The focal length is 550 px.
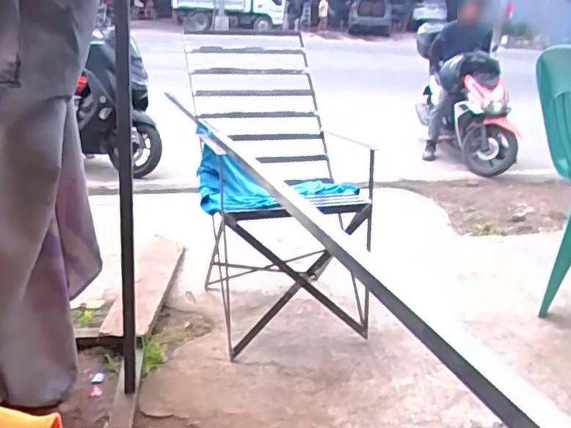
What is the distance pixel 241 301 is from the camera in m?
1.86

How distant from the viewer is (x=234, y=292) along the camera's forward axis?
1.91 metres

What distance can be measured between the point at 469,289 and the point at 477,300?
0.12 m

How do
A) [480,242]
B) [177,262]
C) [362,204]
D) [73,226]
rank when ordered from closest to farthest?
1. [73,226]
2. [362,204]
3. [177,262]
4. [480,242]

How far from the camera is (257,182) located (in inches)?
62.04

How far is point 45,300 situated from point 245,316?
639 mm

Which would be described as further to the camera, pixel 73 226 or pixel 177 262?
pixel 177 262

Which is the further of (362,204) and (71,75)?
(362,204)

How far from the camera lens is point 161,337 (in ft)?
5.27

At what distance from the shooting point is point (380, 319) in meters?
1.77

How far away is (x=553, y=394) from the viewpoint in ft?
4.71

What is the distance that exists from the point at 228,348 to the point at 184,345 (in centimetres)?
13.1

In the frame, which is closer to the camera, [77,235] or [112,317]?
[77,235]

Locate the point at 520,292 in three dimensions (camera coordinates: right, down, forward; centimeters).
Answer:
(91.6, 30.7, 214.4)

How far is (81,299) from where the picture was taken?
185.4cm

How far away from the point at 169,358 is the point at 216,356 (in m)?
0.13

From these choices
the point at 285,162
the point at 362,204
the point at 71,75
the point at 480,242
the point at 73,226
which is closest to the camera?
the point at 71,75

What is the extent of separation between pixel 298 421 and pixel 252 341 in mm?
318

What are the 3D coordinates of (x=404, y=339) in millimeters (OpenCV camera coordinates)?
(363, 383, 1675)

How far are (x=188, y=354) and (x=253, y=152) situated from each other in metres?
0.67

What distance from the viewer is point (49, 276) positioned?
1.26m

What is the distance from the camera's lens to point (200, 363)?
151.6 cm

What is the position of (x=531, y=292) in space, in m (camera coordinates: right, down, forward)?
(0.947, 0.301, 2.124)
